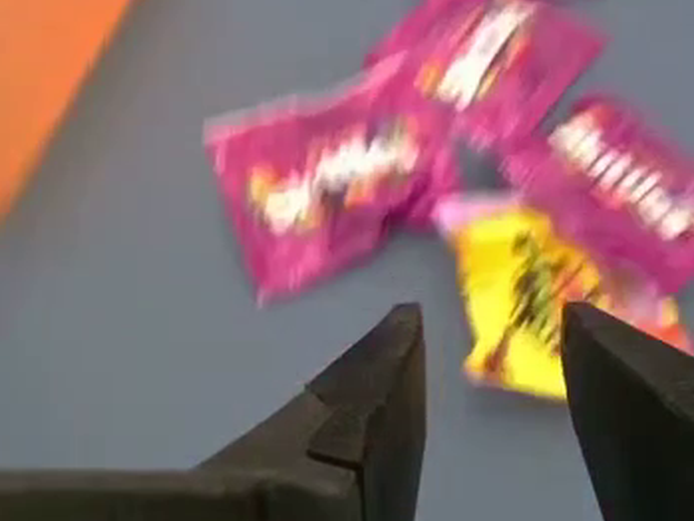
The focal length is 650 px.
**The spot at pixel (382, 476) — depth in cm? A rough figure will do.**
7 cm

**Please determine how far apart the spot at pixel (213, 309) and the spot at pixel (555, 189) are. In cm, please. A rough figure will do.**
12 cm

**Estimate depth: the spot at pixel (213, 309). In cm, please. A rough figure will do.**
21 cm

**What's the camera depth reading for the spot at pixel (555, 189) in cm? A rough figure will do.**
21 cm

**Estimate the true distance between the spot at pixel (122, 458) and the spot at pixel (496, 506). In cm, please. A rough figure will do.**
11 cm

